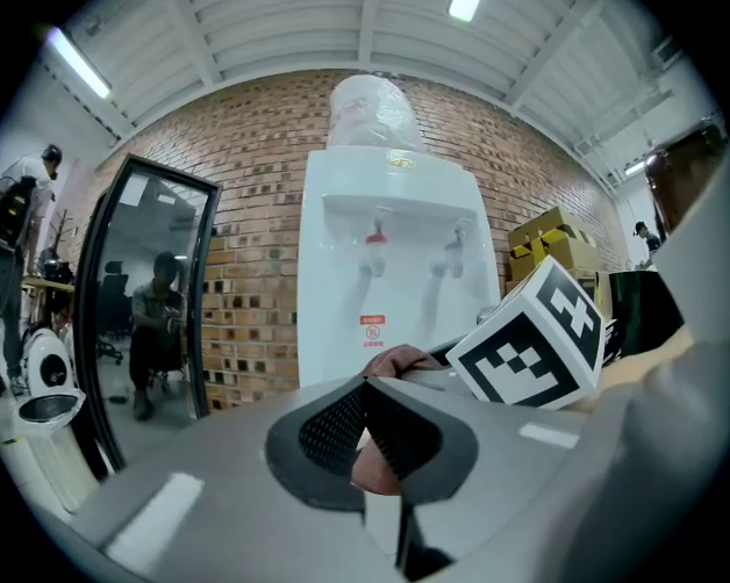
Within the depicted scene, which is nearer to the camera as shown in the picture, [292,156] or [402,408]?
[402,408]

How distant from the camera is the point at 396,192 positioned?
0.23 metres

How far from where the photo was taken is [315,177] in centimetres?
21.4

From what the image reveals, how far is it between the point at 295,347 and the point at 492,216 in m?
1.07

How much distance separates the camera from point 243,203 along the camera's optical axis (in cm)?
61.1

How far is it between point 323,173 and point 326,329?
216 millimetres

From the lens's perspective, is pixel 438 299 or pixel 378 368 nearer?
pixel 378 368

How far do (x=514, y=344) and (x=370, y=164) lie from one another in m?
0.27

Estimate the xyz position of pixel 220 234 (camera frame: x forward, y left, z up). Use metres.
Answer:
(0.587, 0.605, 0.241)

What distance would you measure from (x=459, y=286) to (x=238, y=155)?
3.644 ft

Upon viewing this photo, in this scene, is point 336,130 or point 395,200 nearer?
point 395,200

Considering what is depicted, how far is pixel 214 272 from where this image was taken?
569 mm

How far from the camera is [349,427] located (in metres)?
0.08

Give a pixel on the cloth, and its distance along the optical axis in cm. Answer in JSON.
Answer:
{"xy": [399, 361], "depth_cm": 19.7}

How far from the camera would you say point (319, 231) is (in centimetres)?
20.9

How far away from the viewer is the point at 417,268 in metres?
0.25

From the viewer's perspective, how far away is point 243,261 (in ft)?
1.93

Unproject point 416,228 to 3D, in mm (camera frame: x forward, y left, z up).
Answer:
(261, -82, 100)
